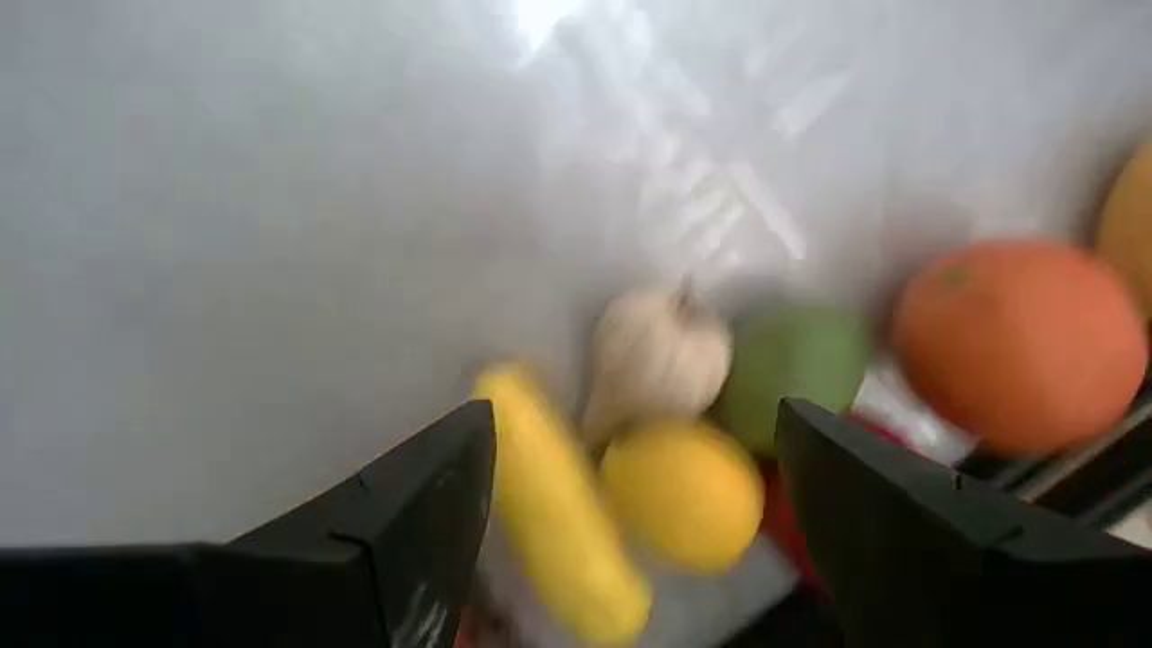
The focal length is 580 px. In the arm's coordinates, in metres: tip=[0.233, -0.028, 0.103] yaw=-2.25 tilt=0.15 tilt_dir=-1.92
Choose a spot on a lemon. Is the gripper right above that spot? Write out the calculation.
Lemon: at (684, 490)
Where the gripper would land: (567, 284)
Offset right in the picture ≈ 0.036 m
Offset up in the picture ≈ -0.066 m
Picture right, in the arm's axes = (cos(yaw), sin(yaw)) = (cos(-2.25), sin(-2.25)) = (-0.628, -0.778)
Picture up, in the arm's axes = (-sin(yaw), cos(yaw)) = (0.778, -0.628)
Move = offset right * picture right + offset up * picture up = 0.036 * (-0.628, -0.778) + (-0.066) * (0.778, -0.628) = (-0.074, 0.013) m
Target = tip + move = (0.233, -0.028) + (-0.074, 0.013) = (0.159, -0.015) m
Length of the move = sqrt((-0.074)^2 + 0.013^2) = 0.075 m
Lined up (within 0.02 m)? 0.075 >= 0.02, so no
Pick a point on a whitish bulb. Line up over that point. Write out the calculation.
Whitish bulb: at (657, 357)
Where the gripper would land: (567, 284)
Offset right in the picture ≈ 0.027 m
Offset up in the picture ≈ -0.017 m
Picture right, in the arm's axes = (cos(yaw), sin(yaw)) = (cos(-2.25), sin(-2.25)) = (-0.628, -0.778)
Picture up, in the arm's axes = (-sin(yaw), cos(yaw)) = (0.778, -0.628)
Move = offset right * picture right + offset up * picture up = 0.027 * (-0.628, -0.778) + (-0.017) * (0.778, -0.628) = (-0.030, -0.010) m
Target = tip + move = (0.233, -0.028) + (-0.030, -0.010) = (0.203, -0.038) m
Length of the move = sqrt((-0.030)^2 + (-0.010)^2) = 0.032 m
Lined up before the move (within 0.02 m)? 0.032 >= 0.02, so no
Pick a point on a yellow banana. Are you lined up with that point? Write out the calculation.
Yellow banana: at (548, 513)
Where the gripper would land: (567, 284)
Offset right in the picture ≈ -0.010 m
Offset up in the picture ≈ -0.076 m
Picture right, in the arm's axes = (cos(yaw), sin(yaw)) = (cos(-2.25), sin(-2.25)) = (-0.628, -0.778)
Picture up, in the arm's axes = (-sin(yaw), cos(yaw)) = (0.778, -0.628)
Move = offset right * picture right + offset up * picture up = -0.010 * (-0.628, -0.778) + (-0.076) * (0.778, -0.628) = (-0.053, 0.056) m
Target = tip + move = (0.233, -0.028) + (-0.053, 0.056) = (0.180, 0.028) m
Length of the move = sqrt((-0.053)^2 + 0.056^2) = 0.077 m
Lined up (within 0.02 m)? 0.077 >= 0.02, so no
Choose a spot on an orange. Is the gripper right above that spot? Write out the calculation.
Orange: at (1019, 342)
Where the gripper would land: (567, 284)
Offset right in the picture ≈ 0.147 m
Offset up in the picture ≈ -0.013 m
Picture right, in the arm's axes = (cos(yaw), sin(yaw)) = (cos(-2.25), sin(-2.25)) = (-0.628, -0.778)
Picture up, in the arm's axes = (-sin(yaw), cos(yaw)) = (0.778, -0.628)
Move = offset right * picture right + offset up * picture up = 0.147 * (-0.628, -0.778) + (-0.013) * (0.778, -0.628) = (-0.102, -0.106) m
Target = tip + move = (0.233, -0.028) + (-0.102, -0.106) = (0.131, -0.134) m
Length of the move = sqrt((-0.102)^2 + (-0.106)^2) = 0.147 m
Lined up (within 0.02 m)? 0.147 >= 0.02, so no
